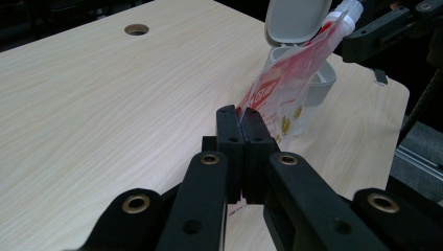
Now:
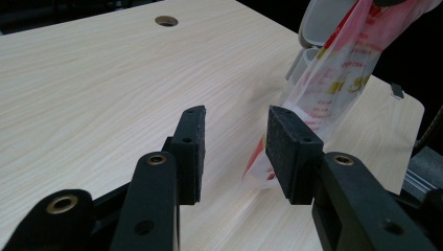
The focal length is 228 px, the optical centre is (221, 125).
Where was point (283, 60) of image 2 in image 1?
[260, 57]
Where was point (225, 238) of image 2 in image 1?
out of view
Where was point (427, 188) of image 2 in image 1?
[428, 167]
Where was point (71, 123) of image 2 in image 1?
[36, 153]
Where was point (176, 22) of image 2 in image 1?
[147, 29]
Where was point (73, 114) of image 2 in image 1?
[39, 142]
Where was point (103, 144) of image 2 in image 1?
[71, 172]
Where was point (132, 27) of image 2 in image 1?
[100, 41]
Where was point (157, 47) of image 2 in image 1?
[127, 59]
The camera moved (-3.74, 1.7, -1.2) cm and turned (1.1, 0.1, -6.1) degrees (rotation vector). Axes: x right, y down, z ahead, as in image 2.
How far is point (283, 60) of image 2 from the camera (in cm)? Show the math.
Match in image 1: (260, 57)
Lens distortion: small
Corrected for the turn = (260, 57) rotated by (-1.1, -0.1, 6.1) degrees = (266, 66)
Parallax in x = 266 - 283 = -17 px
Pixels from centre = 266 - 221 = 45 px
Depth = (focal length * move right - pixels from centre * move ahead) / parallax = (228 * (-3.74) - 45 * (-1.2)) / (-17) = (-852.72 - (-54)) / (-17) = -798.72 / (-17) = 47.0 cm
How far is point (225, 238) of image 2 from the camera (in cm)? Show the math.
Match in image 1: out of view, so can't triangulate
Estimated depth ~ 22.9 cm
